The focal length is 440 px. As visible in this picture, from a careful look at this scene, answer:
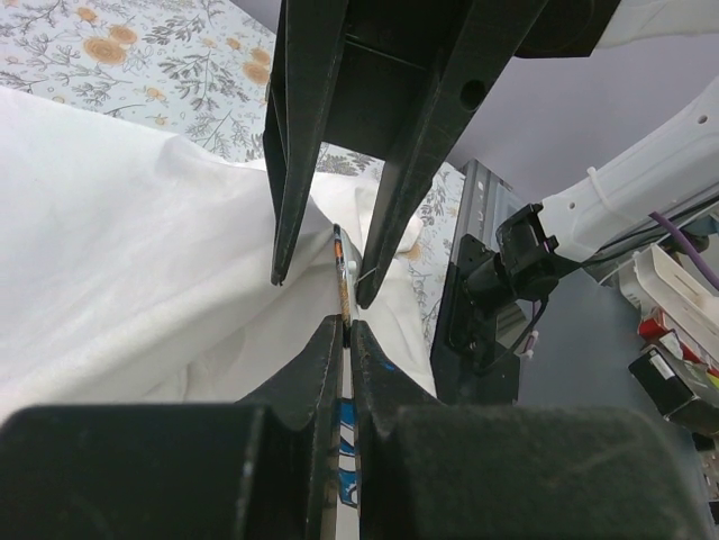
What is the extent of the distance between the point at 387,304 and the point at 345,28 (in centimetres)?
36.8

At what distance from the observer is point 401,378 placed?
9.1cm

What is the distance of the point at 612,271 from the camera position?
79.9 centimetres

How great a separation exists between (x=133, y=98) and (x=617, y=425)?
52.6 cm

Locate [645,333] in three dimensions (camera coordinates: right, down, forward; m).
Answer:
(0.508, 0.102, 0.751)

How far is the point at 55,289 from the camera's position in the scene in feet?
1.072

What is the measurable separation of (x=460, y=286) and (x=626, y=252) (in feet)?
1.318

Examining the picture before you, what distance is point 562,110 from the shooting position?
0.665 meters

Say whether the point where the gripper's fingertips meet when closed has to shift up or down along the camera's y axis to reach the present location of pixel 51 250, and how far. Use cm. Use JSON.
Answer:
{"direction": "up", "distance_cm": 3.6}

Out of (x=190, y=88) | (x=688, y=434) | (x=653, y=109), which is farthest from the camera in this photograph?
(x=688, y=434)

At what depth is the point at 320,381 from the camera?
89 millimetres

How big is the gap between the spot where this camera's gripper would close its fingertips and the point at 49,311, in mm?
276

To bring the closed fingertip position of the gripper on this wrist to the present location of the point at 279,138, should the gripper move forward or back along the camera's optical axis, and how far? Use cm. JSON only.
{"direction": "forward", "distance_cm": 3.7}

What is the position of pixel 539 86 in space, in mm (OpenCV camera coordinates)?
(280, -278, 648)

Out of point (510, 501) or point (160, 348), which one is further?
point (160, 348)

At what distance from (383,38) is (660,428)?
0.739 meters

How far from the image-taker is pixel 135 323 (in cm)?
34.2

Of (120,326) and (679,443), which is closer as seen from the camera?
(120,326)

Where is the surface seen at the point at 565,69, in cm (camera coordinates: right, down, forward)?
(30.6, -29.2, 62.2)

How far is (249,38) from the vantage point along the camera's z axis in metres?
0.612

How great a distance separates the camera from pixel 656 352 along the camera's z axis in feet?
2.167

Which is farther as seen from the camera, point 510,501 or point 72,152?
point 72,152

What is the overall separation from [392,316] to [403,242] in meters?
0.112

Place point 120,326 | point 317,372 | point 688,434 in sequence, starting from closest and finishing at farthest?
point 317,372, point 120,326, point 688,434

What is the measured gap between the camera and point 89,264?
0.347 m

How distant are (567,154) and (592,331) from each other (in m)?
0.286

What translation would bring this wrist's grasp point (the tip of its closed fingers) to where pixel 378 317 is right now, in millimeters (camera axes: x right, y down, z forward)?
(29, 27, 305)
